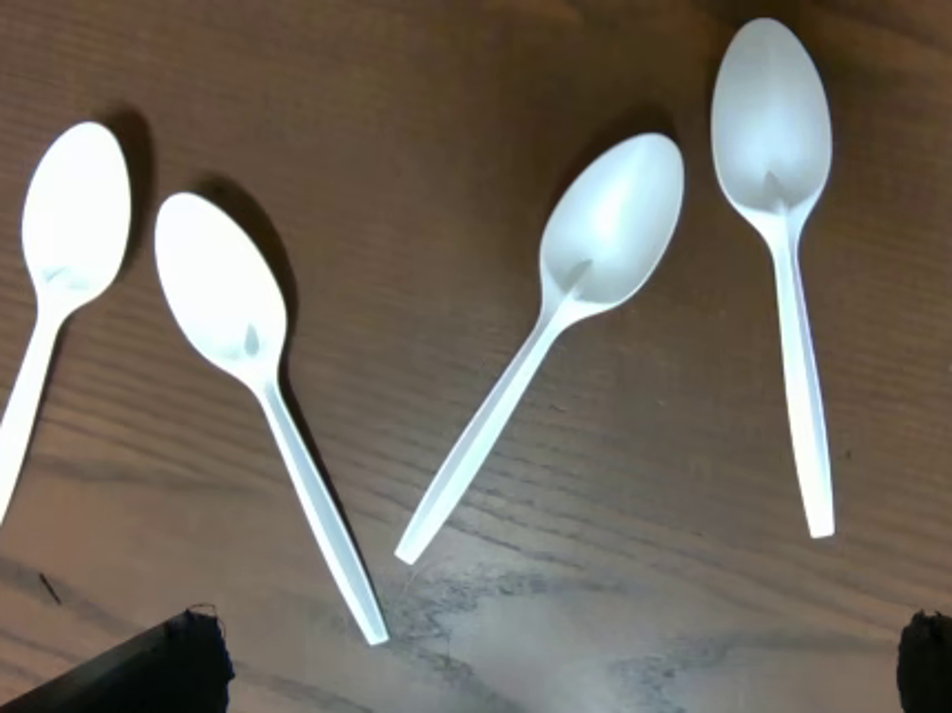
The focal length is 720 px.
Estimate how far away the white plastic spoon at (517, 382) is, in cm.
24.4
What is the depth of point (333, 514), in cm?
25.5
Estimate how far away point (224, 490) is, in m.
0.258
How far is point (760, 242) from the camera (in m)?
0.239
